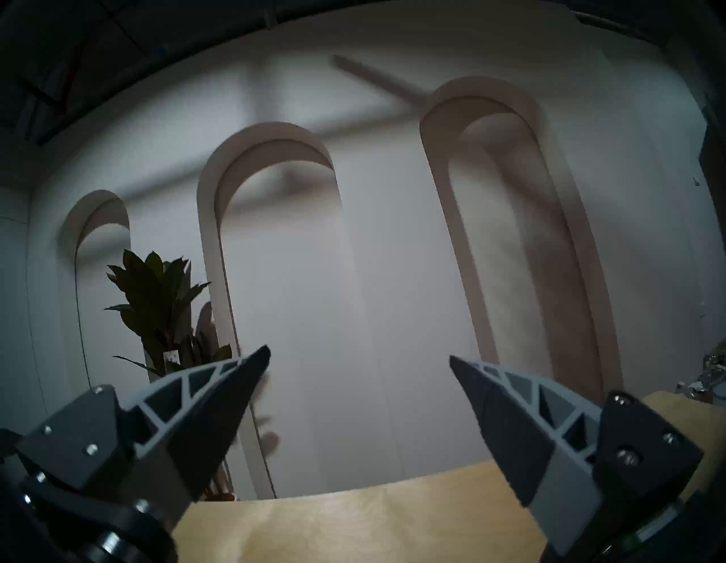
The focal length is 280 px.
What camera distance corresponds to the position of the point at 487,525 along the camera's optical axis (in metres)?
0.28

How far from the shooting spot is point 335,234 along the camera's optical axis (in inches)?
63.07

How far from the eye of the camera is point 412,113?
146.3 centimetres

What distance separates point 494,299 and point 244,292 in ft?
4.75

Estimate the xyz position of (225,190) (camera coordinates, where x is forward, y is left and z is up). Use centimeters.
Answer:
(168.1, 84.7, 58.0)

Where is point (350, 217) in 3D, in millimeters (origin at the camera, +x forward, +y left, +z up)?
(1429, 45, 337)

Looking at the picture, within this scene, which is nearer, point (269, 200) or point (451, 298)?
point (451, 298)

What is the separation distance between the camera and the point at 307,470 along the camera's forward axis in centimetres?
149.6

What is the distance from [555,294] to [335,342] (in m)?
1.30

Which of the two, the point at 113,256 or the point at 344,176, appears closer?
the point at 344,176

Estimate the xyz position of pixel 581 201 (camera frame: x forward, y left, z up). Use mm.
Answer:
(1358, -1225, 443)

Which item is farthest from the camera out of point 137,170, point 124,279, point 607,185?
point 137,170

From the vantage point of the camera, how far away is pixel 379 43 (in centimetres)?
152.1

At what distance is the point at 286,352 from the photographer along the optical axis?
1.56 m

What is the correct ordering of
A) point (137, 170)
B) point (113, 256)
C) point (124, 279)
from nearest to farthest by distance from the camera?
point (124, 279) → point (137, 170) → point (113, 256)

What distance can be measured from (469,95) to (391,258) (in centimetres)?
123.4

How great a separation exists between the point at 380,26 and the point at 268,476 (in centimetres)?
287.2

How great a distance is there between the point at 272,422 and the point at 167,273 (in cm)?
99.5

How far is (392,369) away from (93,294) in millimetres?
2124

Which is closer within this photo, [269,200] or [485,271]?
[485,271]

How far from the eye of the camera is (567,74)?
4.735 feet

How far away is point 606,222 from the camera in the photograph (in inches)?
52.34

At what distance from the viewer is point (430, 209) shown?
4.611ft
